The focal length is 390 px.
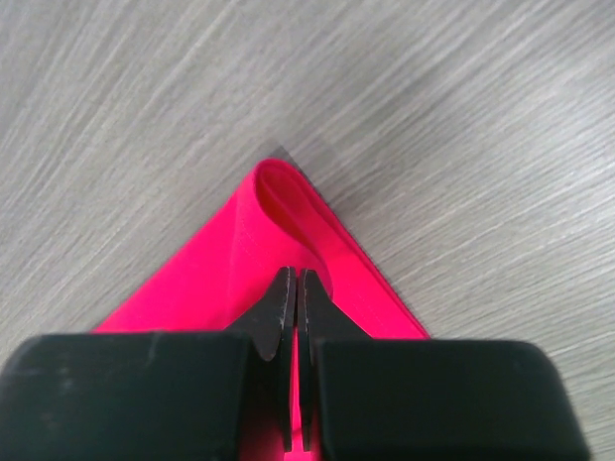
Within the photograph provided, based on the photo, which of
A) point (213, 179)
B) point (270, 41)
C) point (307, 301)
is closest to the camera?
point (307, 301)

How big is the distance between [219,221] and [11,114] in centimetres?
15.7

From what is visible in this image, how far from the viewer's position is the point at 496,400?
0.032 meters

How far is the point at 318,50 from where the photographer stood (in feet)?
0.573

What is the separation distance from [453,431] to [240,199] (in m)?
0.185

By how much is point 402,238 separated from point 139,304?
0.589ft

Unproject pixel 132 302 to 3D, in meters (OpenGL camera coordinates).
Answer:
(-0.118, -0.049, -0.260)

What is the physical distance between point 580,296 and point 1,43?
0.340 metres

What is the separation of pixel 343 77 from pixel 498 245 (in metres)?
0.103

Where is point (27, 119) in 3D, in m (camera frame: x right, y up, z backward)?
(-0.176, 0.070, -0.241)

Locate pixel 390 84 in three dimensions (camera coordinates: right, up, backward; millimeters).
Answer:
(36, 64, -170)

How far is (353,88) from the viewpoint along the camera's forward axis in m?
0.175

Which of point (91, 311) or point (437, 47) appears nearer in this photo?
point (437, 47)

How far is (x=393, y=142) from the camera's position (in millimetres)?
177

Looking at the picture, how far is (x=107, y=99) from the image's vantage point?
0.218 meters

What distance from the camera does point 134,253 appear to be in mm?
247

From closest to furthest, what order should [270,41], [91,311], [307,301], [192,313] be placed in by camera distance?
[307,301] → [270,41] → [192,313] → [91,311]

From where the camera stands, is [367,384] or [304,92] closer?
[367,384]

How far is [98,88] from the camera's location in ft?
0.713

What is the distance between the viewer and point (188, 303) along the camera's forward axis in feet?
0.807

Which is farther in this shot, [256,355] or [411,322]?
[411,322]

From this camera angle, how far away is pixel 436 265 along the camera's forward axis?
0.617 ft
